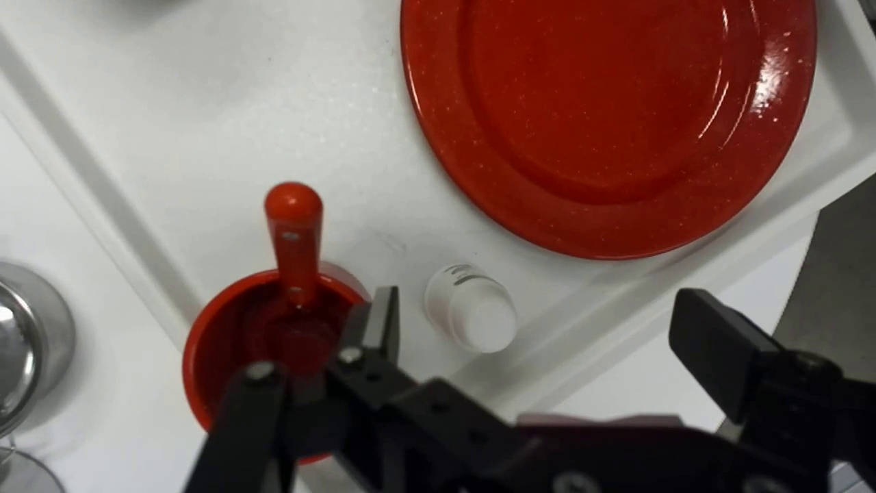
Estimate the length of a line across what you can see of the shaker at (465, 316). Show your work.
Physical size ≈ 3.9 cm
Opposite edges: (450, 338), (493, 279)
Size in pixels = √((493 − 450)² + (338 − 279)²) = 73 px
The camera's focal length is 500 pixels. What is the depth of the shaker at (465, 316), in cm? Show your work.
Depth = focal length × physical size / size in pixels = 500 × 3.9 / 73 = 26.7 cm
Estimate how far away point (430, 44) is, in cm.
28.7
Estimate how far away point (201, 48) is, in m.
0.29
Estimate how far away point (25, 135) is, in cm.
26.8
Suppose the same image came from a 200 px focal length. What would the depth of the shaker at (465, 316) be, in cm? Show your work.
Depth = focal length × physical size / size in pixels = 200 × 3.9 / 73 = 10.7 cm
